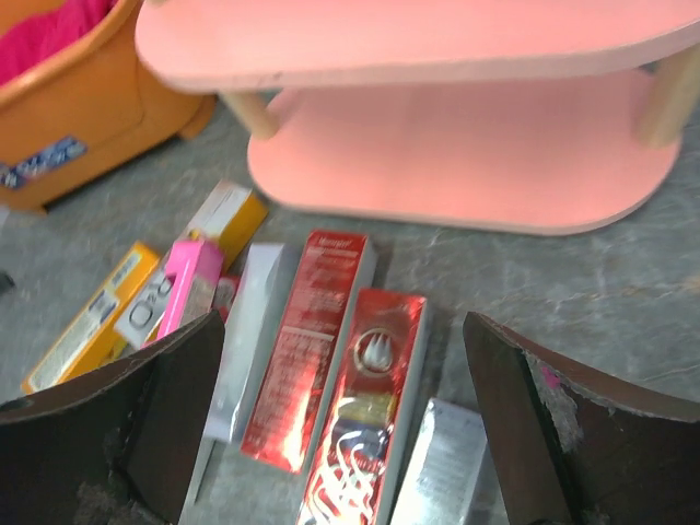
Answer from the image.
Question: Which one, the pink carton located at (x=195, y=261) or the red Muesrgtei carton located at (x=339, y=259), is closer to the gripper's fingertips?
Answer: The red Muesrgtei carton

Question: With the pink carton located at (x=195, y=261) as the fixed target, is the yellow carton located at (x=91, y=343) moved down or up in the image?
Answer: Up

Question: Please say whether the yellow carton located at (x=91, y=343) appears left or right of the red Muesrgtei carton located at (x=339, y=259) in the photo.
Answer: Left

